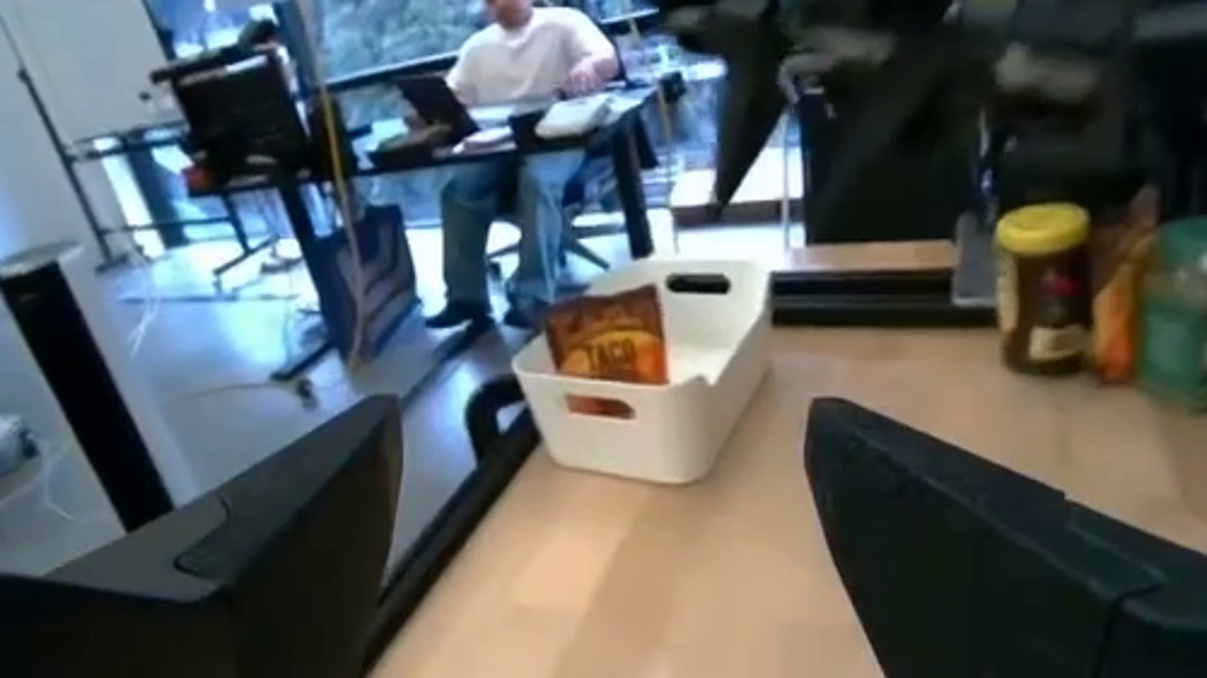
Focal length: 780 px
Taking its longest dimension, the yellow-lidded jar @ [1044, 230] measures about 11.1 centimeters.
Measured from the camera, the yellow-lidded jar @ [1044, 230] is 49.0 centimeters away.
